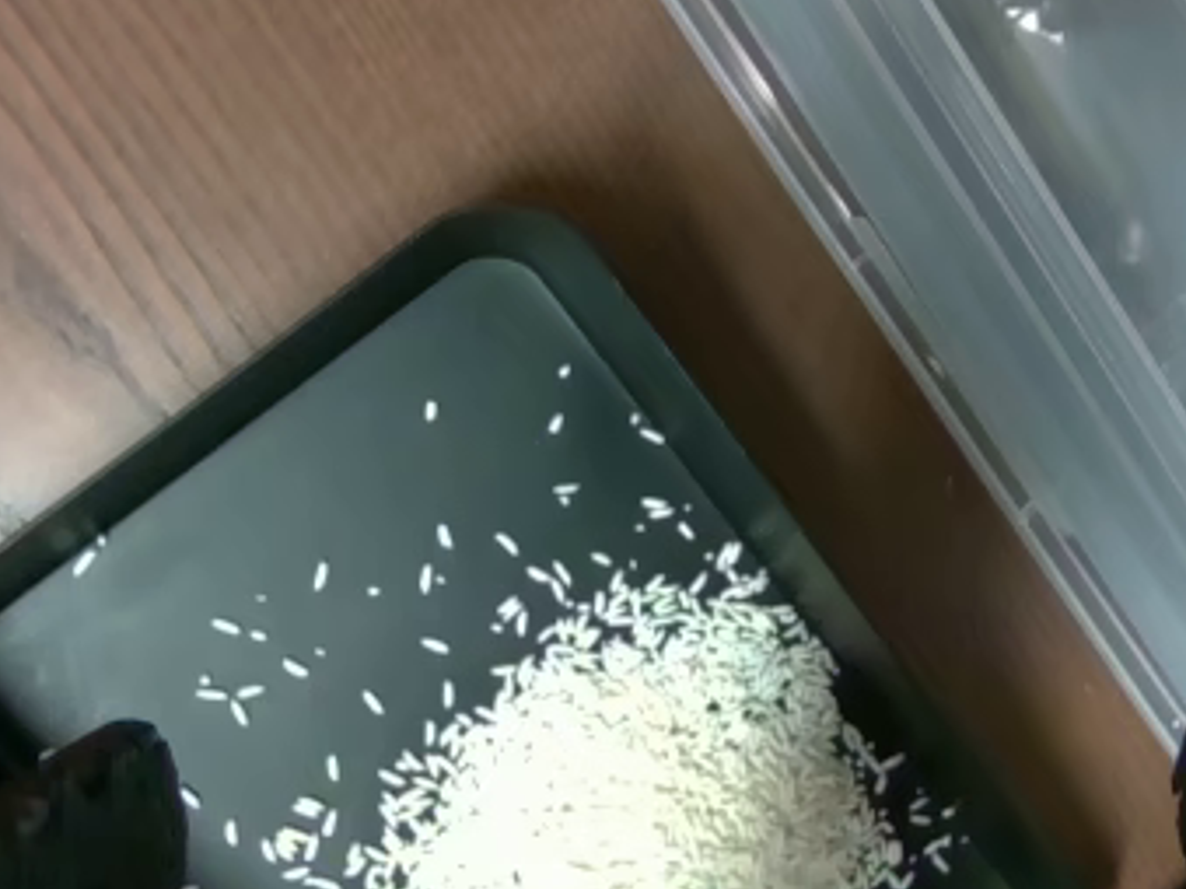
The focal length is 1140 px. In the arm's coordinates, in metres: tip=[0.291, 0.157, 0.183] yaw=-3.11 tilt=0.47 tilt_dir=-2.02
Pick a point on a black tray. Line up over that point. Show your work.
Black tray: pixel (491, 327)
Spot straight below the gripper: (491, 481)
Gap right in the picture ≈ 0.000 m
Gap up in the picture ≈ 0.039 m
Picture right, in the arm's axes = (cos(yaw), sin(yaw)) = (cos(-3.11), sin(-3.11)) = (-1.000, -0.032)
Picture up, in the arm's axes = (-sin(yaw), cos(yaw)) = (0.032, -1.000)
Move = gap right × picture right + gap up × picture up = 0.000 × (-1.000, -0.032) + 0.039 × (0.032, -1.000) = (0.001, -0.039) m
New position = tip + move = (0.291, 0.157) + (0.001, -0.039) = (0.292, 0.118) m
Distance to move = √(0.001² + (-0.039)²) = 0.039 m
Lined up already (within 0.02 m)? 0.039 ≥ 0.02, so no
